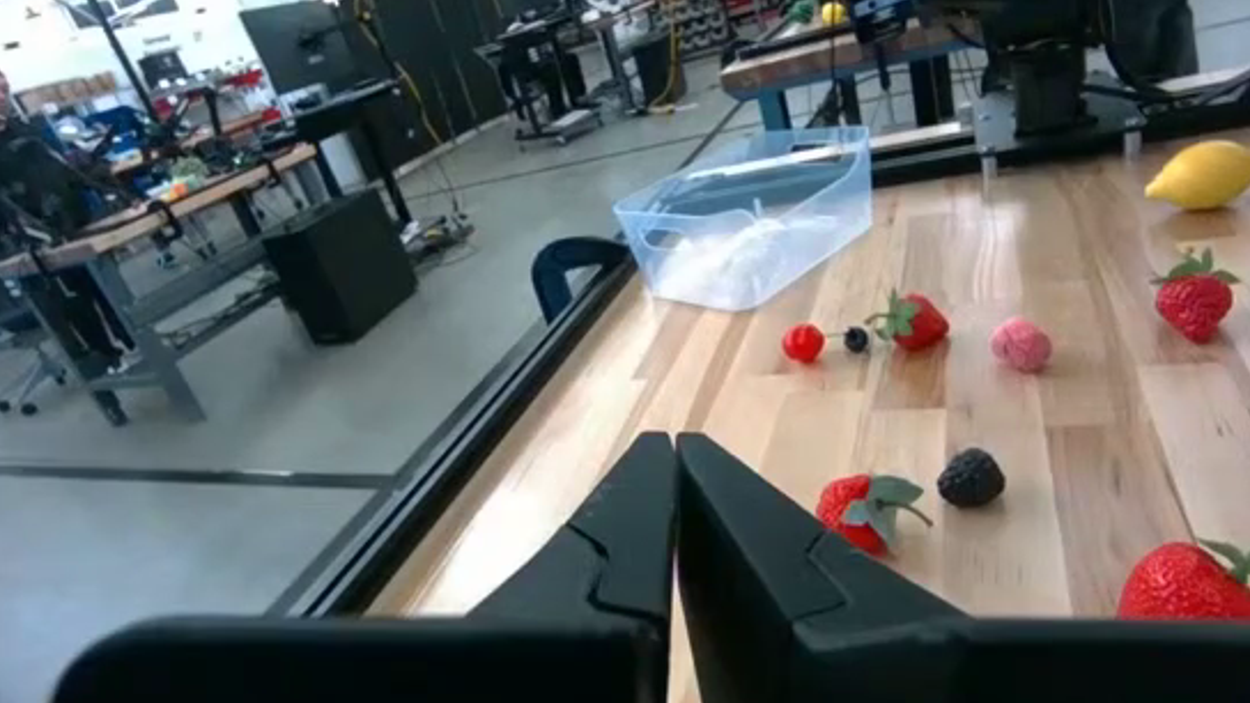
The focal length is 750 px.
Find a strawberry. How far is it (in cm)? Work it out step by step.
Location: (1196, 297)
Edge pixels: (1170, 321), (1220, 271)
Size in the image = sqrt((1220 - 1170)**2 + (321 - 271)**2) = 71 px
Physical size ~ 3.4 cm
Depth = focal length * physical size / size in the image = 750 * 3.4 / 71 = 35.9 cm
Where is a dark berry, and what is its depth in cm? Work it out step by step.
Location: (970, 483)
Edge pixels: (951, 502), (993, 459)
Size in the image = sqrt((993 - 951)**2 + (502 - 459)**2) = 60 px
Physical size ~ 2.5 cm
Depth = focal length * physical size / size in the image = 750 * 2.5 / 60 = 31.2 cm
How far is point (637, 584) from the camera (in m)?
0.06
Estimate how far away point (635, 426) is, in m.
0.45
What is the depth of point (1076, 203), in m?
0.54
